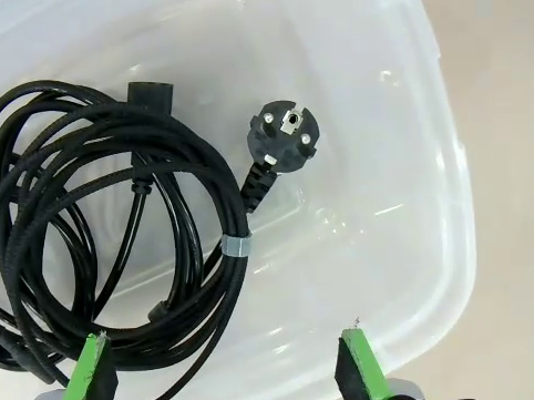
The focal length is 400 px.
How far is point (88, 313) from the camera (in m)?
0.234
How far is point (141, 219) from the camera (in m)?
0.237
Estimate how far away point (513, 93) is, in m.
0.241
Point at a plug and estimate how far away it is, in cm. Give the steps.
Pixel: (285, 133)
Edge pixels: (274, 171), (291, 102)
Span in pixels = sqrt((291 - 274)**2 + (171 - 102)**2) = 71 px
Real span ~ 3.6 cm
Distance = focal length * real span / span in pixels = 400 * 3.6 / 71 = 20.3 cm
